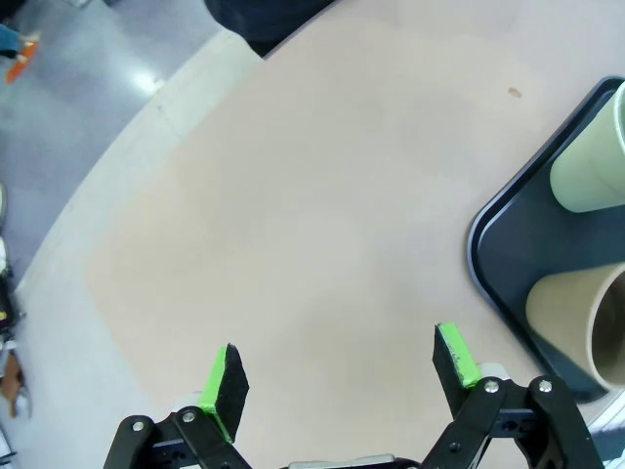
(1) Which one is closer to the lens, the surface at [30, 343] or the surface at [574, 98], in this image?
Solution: surface at [574, 98]
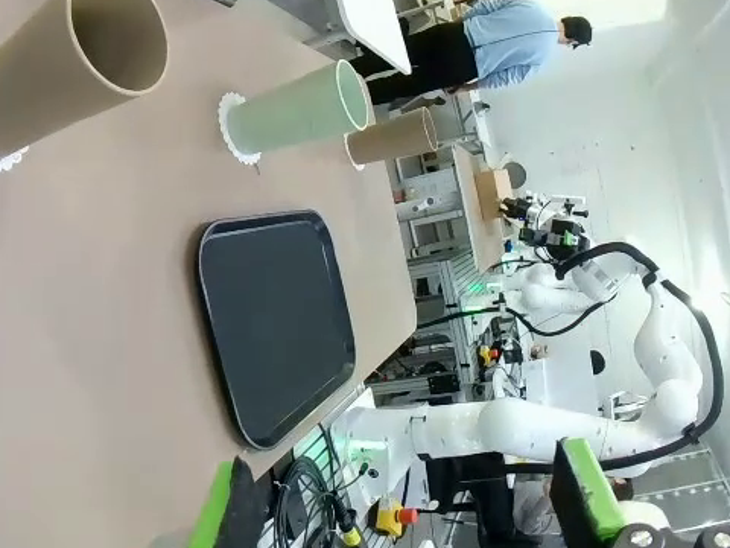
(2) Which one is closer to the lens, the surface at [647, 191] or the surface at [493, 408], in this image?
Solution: surface at [493, 408]
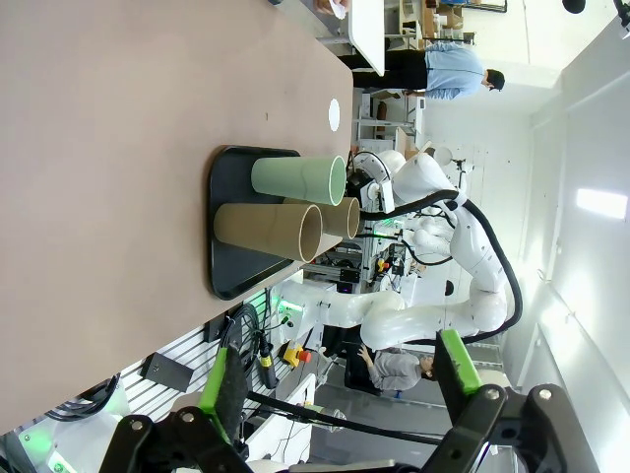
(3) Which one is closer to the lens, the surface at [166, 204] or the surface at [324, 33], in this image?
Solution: surface at [166, 204]
